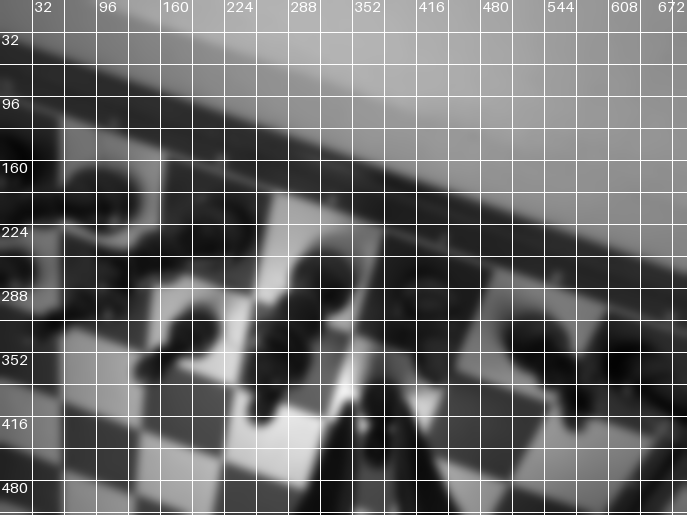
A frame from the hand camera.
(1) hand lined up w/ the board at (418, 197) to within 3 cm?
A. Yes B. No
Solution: B
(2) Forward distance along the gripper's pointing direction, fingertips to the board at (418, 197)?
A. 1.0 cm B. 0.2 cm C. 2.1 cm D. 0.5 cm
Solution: C
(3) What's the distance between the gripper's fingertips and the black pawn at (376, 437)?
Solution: 0.8 cm
